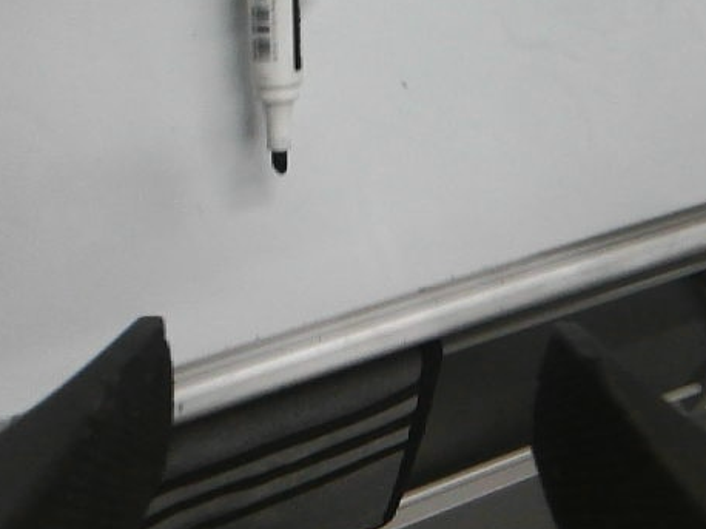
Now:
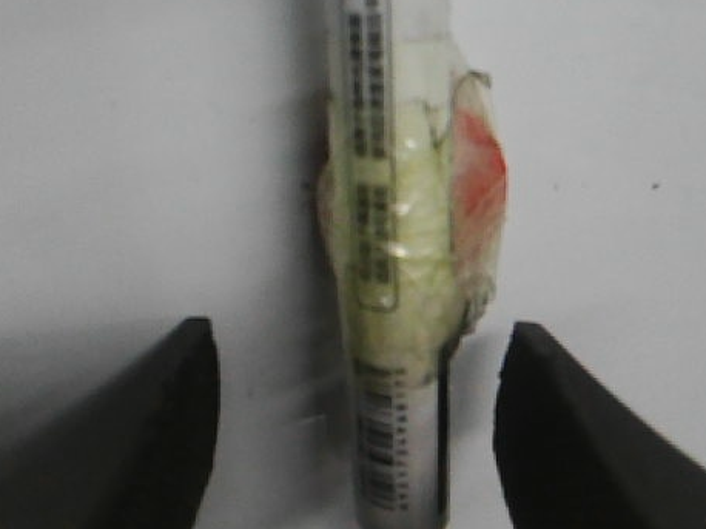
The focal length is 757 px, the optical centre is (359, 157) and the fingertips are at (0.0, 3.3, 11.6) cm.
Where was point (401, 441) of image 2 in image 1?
[273, 16]
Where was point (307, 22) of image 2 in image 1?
out of view
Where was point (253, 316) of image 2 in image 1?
out of view
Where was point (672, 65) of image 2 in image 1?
out of view
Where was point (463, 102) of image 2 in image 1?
out of view
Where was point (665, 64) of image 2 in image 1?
out of view
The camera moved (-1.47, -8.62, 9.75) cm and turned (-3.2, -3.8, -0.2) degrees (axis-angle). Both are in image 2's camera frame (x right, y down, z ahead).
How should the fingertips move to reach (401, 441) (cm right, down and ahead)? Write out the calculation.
In image 1: (273, 16)
Lens distortion: small
With the camera's turn undone = (273, 16) rotated by (3.2, 3.8, 0.2) degrees = (323, -28)
Shift in y = -28 - 441 = -469 px
Pixels from centre = -28 - 157 = -185 px
Depth = (focal length · move down - pixels from centre · move ahead) / shift = (757 · (-8.62) - (-185) · 9.75) / (-469) = (-6525.34 - (-1803.75)) / (-469) = -4721.59 / (-469) = 10.1 cm
Right of the camera = (x - centre x) · depth / focal length = (401 - 359) · 10.1 / 757 = 0.6 cm
Down from the camera = (y - centre y) · depth / focal length = (441 - 157) · 10.1 / 757 = 3.8 cm
Offset = (right, down, depth) - fingertips = (0.6, 3.8, 10.1) - (0.0, 3.3, 11.6) = (0.6, 0.5, -1.5) cm
Between the fingers? yes
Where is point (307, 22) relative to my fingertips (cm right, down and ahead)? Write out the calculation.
In image 1: out of view, so can't triangulate
Depth by eye ≈ 10.4 cm
Right of the camera = (x - centre x) · depth / focal length = (307 - 359) · 10.4 / 757 = -0.7 cm
Down from the camera = (y - centre y) · depth / focal length = (22 - 157) · 10.4 / 757 = -1.9 cm
Offset = (right, down, depth) - fingertips = (-0.7, -1.9, 10.4) - (0.0, 3.3, 11.6) = (-0.7, -5.2, -1.2) cm
Between the fingers? no
